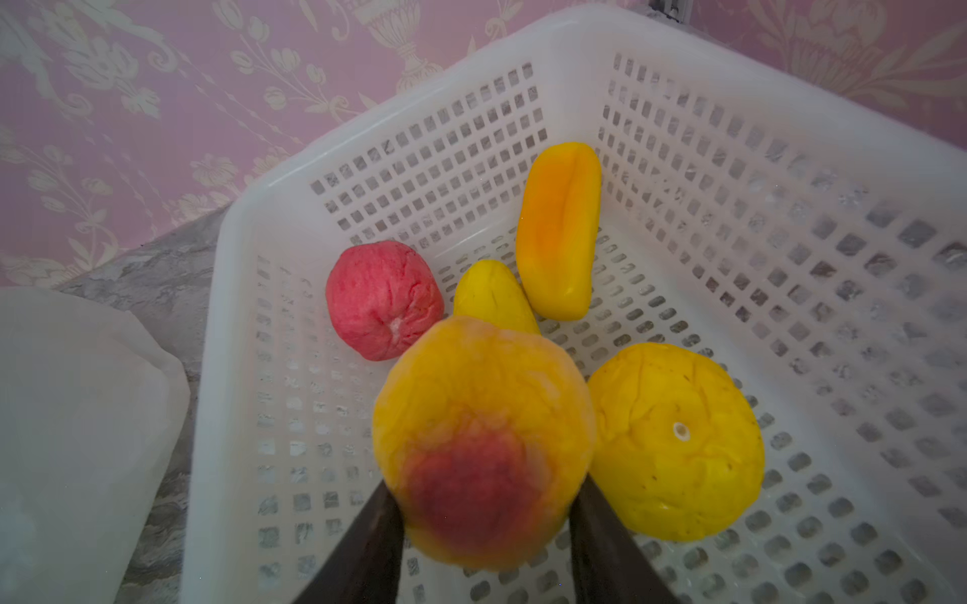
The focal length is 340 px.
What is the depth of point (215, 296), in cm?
16.5
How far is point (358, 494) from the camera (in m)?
0.160
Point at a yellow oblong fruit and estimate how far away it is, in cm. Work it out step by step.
Location: (562, 192)
Edges: (518, 226), (596, 234)
Span in pixels = √((596 - 518)² + (234 - 226)²) = 78 px
Real span ≈ 4.6 cm
Depth = focal length · real span / span in pixels = 340 · 4.6 / 78 = 20.1 cm
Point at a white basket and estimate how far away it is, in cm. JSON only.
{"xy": [783, 252], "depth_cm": 14.9}
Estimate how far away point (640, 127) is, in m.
0.204
